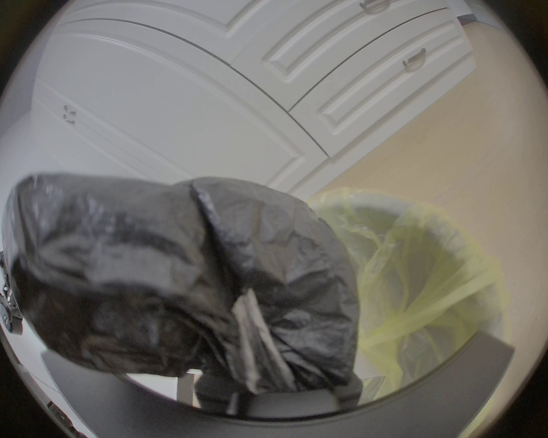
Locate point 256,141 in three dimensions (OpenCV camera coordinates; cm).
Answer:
(-4.8, -21.7, 37.8)

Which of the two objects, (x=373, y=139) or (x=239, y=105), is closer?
(x=239, y=105)

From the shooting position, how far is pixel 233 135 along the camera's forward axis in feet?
1.19

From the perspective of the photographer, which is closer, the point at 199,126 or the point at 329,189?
the point at 199,126

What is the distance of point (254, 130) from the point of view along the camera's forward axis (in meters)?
0.35

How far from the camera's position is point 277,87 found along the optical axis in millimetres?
275

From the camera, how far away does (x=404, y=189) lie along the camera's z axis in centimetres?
26.9

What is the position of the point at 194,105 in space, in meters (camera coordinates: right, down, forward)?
(-0.205, -0.295, 0.293)

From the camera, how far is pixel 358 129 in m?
0.34

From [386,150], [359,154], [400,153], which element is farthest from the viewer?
[359,154]

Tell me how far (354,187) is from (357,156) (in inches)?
4.36

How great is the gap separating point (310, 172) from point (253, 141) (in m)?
0.20

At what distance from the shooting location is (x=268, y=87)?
27.5cm

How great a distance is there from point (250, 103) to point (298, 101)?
0.12 m

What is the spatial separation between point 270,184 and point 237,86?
30.1cm

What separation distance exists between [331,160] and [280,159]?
0.16 meters

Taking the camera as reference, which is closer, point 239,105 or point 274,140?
point 239,105

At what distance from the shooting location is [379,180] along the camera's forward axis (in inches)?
13.18

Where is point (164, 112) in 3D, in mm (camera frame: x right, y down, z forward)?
(-303, -296, 289)

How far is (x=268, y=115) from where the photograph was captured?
328 millimetres

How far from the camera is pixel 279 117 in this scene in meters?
0.33

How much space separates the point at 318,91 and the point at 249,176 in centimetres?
31.2

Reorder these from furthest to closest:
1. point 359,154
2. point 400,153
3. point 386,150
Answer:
1. point 359,154
2. point 386,150
3. point 400,153
